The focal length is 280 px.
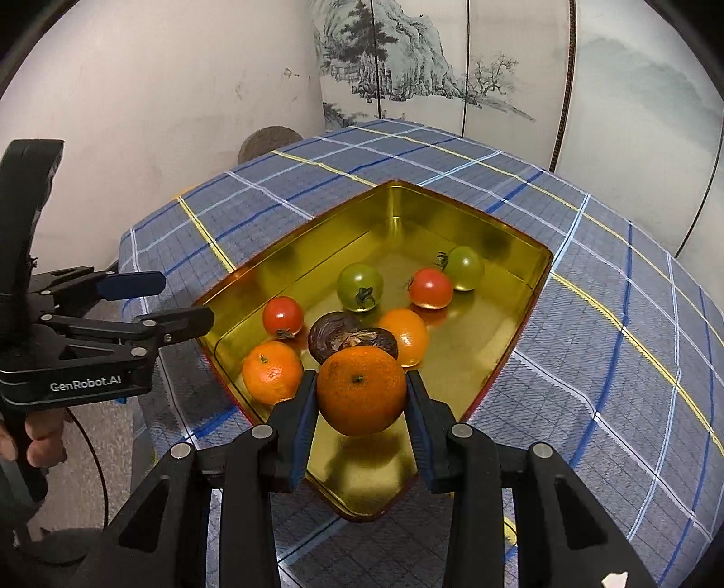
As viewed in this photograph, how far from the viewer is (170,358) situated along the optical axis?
0.657ft

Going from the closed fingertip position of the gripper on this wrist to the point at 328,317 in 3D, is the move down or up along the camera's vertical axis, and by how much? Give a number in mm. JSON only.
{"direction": "up", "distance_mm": 29}

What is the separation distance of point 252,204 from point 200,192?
6.47 inches

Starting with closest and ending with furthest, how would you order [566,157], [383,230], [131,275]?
[131,275], [383,230], [566,157]

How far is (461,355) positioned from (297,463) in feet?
0.497

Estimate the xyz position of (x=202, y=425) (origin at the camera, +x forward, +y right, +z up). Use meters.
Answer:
(0.163, -0.113, -0.085)

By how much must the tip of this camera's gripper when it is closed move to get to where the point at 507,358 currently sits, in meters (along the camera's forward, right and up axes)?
(0.004, 0.079, 0.009)

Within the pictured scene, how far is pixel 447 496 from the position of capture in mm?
127

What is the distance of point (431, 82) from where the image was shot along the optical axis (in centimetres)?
89.2

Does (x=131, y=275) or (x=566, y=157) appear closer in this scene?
(x=131, y=275)

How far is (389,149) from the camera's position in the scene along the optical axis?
1.493 ft

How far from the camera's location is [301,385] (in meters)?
0.102

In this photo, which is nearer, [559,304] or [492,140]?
[559,304]

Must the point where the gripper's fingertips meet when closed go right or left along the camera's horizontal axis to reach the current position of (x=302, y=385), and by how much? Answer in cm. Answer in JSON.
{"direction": "left", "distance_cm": 2.3}

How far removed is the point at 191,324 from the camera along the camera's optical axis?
0.136 m

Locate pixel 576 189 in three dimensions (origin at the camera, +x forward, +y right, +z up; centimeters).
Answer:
(37.5, 41.2, 22.4)

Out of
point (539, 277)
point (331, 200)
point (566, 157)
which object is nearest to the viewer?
point (539, 277)

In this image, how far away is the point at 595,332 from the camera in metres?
0.187

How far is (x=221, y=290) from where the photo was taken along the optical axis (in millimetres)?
184

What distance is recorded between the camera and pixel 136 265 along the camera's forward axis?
0.293m

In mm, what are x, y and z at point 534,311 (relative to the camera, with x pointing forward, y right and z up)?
(209, 153, -4)

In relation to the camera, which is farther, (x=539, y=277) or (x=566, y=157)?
(x=566, y=157)

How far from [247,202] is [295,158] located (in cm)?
16.9

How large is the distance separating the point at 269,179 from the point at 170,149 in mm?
1303

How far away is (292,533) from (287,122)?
1885 mm

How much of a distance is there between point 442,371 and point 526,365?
6.8 centimetres

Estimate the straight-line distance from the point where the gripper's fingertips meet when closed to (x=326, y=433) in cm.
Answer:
5.8
